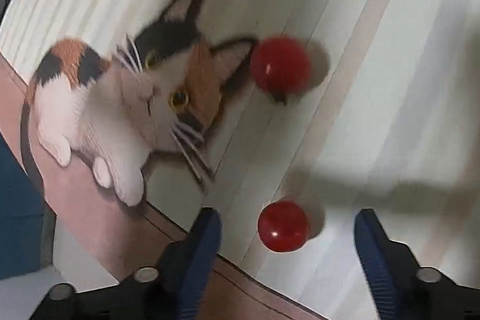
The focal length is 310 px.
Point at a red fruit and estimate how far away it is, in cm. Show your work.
Position in the image: (284, 228)
Edge pixels: (257, 226), (308, 226)
Size in the image = 308 − 257 = 51 px
Physical size ≈ 2.7 cm
Depth = focal length × physical size ÷ size in the image = 310 × 2.7 ÷ 51 = 16.4 cm
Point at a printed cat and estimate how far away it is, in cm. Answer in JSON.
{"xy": [154, 97], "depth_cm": 20.7}
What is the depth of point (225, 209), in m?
0.19
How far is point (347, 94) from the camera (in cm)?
16.9
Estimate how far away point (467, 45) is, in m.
0.15
